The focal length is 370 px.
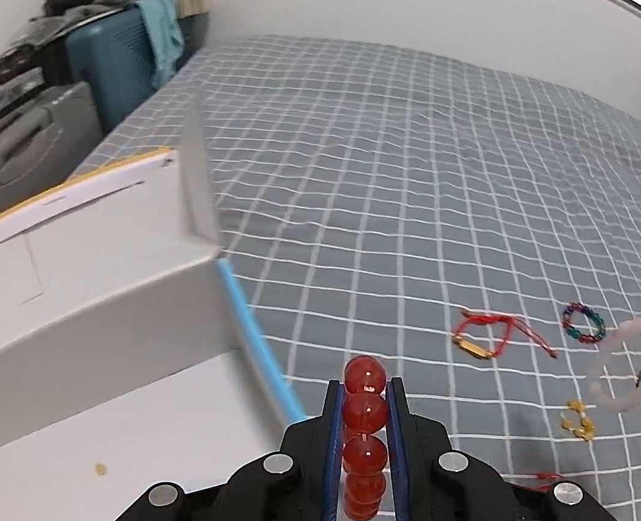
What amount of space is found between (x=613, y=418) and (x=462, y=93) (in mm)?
815

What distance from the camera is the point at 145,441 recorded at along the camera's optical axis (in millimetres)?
267

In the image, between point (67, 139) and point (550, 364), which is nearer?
point (550, 364)

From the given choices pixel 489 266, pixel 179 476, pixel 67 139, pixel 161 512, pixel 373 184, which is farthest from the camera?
pixel 67 139

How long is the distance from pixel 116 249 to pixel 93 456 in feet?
0.834

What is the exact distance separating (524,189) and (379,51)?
615 millimetres

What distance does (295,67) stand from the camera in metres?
0.876

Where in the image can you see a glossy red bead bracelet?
(364, 439)

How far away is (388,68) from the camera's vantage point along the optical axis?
878 mm

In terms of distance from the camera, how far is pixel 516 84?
2.898 feet

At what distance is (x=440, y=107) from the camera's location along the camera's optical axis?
0.786 m

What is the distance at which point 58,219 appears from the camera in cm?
38.0

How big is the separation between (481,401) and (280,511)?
0.300 meters

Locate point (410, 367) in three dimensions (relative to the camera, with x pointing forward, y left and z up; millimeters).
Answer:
(330, -83, -99)

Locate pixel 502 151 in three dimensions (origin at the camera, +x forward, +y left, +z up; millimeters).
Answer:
(680, -364, 234)

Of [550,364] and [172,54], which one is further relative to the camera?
[172,54]

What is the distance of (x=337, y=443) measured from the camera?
3.29 inches

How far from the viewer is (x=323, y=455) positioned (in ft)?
0.248

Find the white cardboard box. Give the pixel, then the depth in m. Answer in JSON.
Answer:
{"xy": [81, 390], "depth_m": 0.261}
